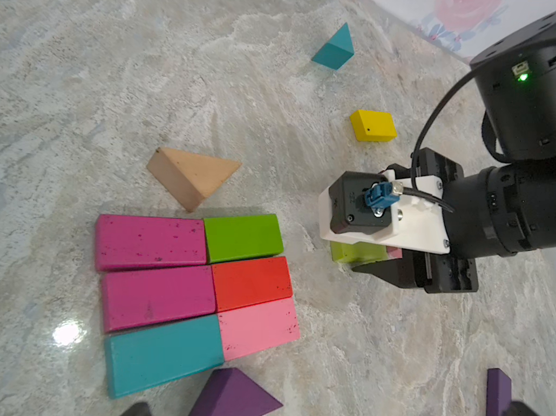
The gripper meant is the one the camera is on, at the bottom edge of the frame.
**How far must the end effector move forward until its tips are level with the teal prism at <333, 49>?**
35.9 centimetres.

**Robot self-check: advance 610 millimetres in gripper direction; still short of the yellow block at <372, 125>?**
No.

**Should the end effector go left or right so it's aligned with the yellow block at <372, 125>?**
Right.

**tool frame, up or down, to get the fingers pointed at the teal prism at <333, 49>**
Up.

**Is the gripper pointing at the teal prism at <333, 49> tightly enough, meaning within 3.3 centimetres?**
No.

